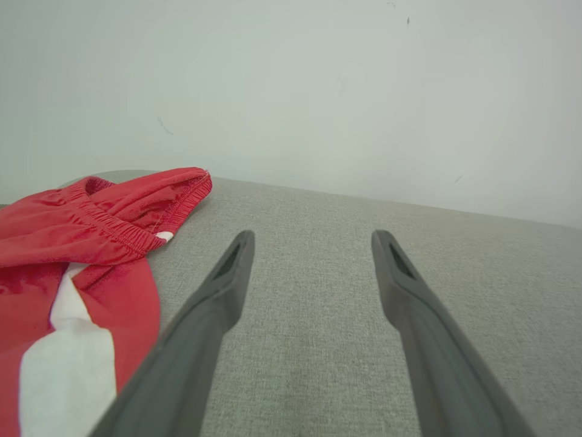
* **camera depth of the spot at pixel <331, 133>:** 0.51 meters
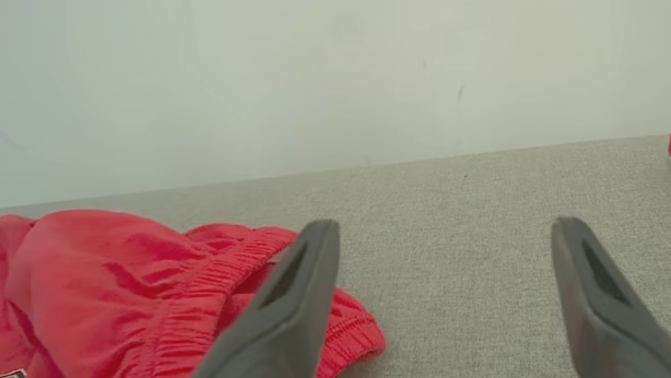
* **camera depth of the spot at pixel <486, 181>:** 0.35 meters
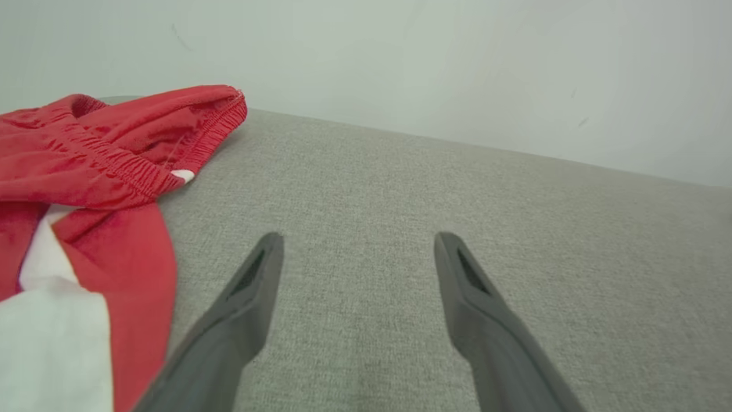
* **camera depth of the spot at pixel <592, 237>:** 0.24 meters
